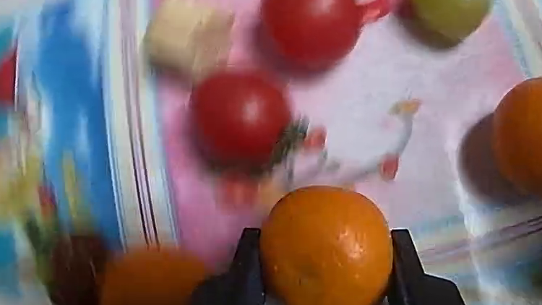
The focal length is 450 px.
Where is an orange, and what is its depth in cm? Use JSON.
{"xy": [324, 242], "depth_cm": 9.8}
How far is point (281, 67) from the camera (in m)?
0.145
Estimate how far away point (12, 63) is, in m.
0.152
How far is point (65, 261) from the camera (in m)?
0.115
